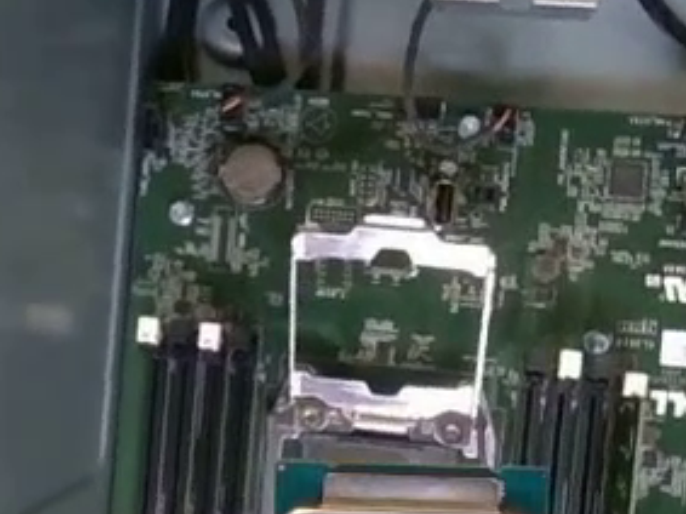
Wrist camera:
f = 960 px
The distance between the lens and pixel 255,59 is 33.7 cm.
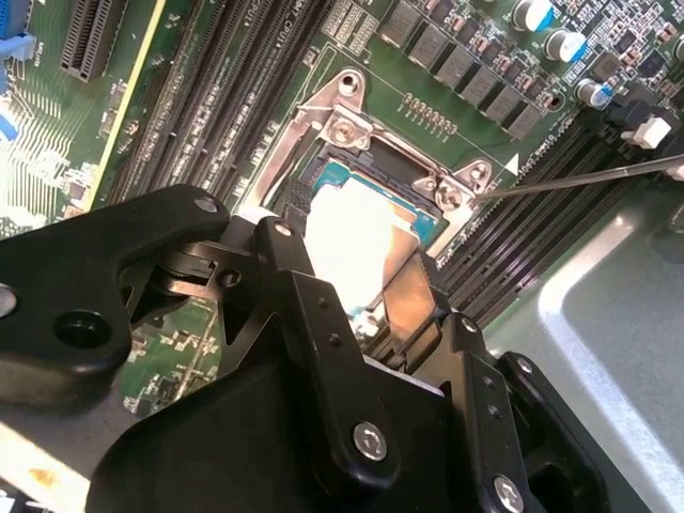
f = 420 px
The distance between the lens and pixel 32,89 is 12.4 cm.
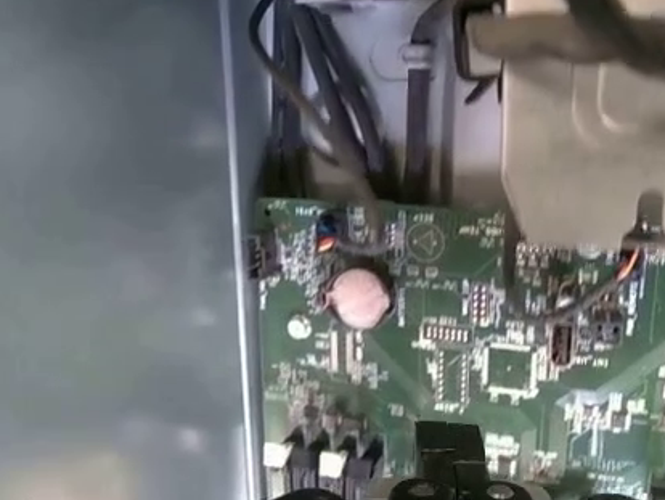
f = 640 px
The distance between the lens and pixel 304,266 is 21.6 cm.
